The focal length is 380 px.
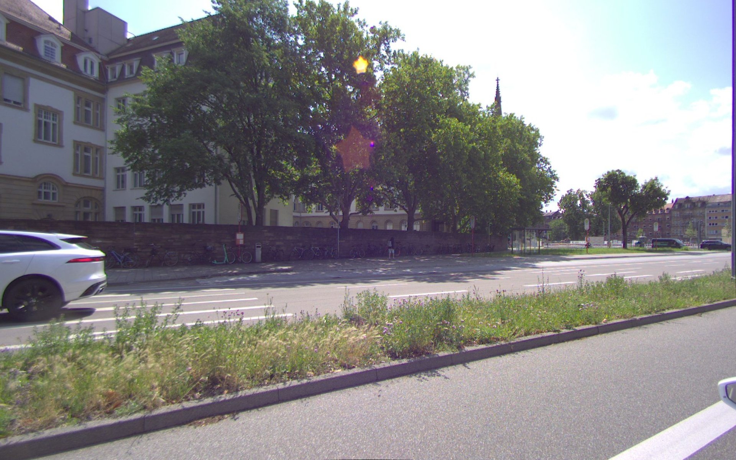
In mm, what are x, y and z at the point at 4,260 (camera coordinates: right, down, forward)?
(-6586, 484, 6786)

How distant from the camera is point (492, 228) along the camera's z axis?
55843 mm

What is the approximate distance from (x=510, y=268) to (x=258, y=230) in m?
15.4

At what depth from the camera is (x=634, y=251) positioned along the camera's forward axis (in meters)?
39.5

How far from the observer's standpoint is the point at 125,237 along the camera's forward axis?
760 inches

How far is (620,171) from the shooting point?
5131 centimetres

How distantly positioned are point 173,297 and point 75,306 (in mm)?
1941

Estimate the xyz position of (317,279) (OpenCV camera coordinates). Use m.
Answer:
(-2.06, 1.74, 14.72)

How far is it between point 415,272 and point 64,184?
105ft

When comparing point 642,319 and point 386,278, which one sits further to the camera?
point 386,278

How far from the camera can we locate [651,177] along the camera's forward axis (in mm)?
51502

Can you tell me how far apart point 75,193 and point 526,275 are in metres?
36.9

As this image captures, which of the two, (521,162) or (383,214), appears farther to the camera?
(383,214)

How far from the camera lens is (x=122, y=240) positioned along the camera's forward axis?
19261 millimetres

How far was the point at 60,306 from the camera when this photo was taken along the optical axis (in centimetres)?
807

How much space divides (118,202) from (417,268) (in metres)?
29.0

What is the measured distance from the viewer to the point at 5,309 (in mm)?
7900

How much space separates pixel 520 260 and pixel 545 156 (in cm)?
3560

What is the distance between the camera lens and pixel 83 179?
3368cm

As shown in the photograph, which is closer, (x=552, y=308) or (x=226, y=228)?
(x=552, y=308)

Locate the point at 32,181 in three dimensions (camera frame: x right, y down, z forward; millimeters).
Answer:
(-26892, -3900, 29968)

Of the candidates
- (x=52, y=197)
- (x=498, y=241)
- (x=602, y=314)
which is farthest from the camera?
(x=498, y=241)

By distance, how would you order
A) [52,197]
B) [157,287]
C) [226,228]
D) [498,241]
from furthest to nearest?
[498,241] → [52,197] → [226,228] → [157,287]
